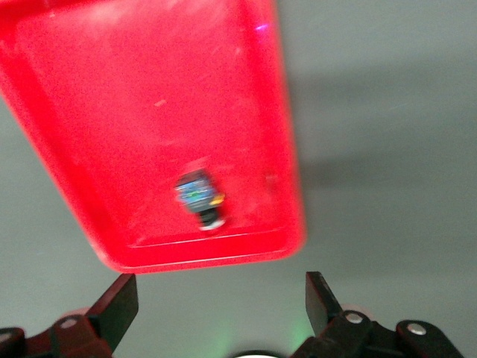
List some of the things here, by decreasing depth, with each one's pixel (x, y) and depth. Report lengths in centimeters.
- small toy figure: [197, 192], 32.9 cm
- red plastic tray: [118, 100], 30.4 cm

